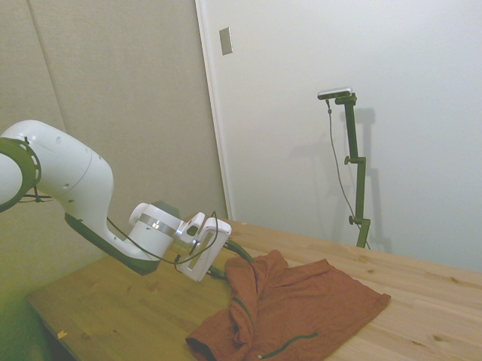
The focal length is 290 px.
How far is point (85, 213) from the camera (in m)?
0.547
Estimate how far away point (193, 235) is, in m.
0.782
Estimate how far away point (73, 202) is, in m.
0.529
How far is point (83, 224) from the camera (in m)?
0.555
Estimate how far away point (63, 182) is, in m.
0.494
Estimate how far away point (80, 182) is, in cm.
51.2
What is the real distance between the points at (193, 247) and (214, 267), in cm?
10.2
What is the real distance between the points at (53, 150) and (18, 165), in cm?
8.9
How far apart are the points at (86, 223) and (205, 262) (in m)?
0.364
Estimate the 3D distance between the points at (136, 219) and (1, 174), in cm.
41.6
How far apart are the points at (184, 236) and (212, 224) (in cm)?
8.1
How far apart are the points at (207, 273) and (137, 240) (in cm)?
25.7
